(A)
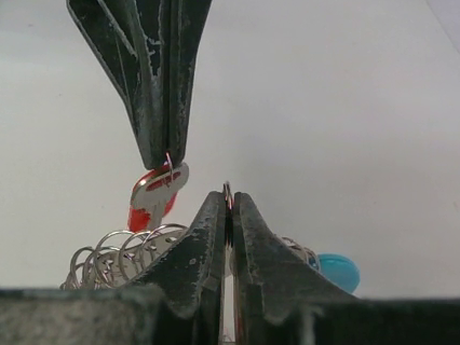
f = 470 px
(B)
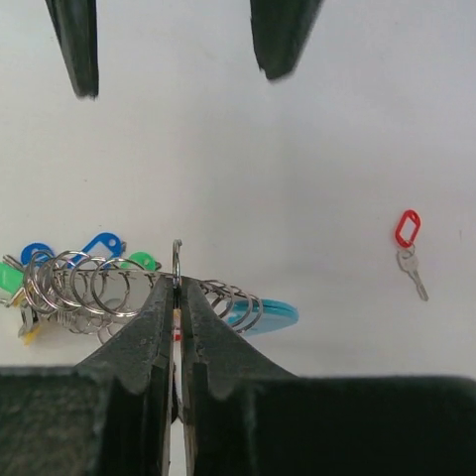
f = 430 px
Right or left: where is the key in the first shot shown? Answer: left
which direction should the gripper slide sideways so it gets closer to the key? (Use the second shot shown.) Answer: right
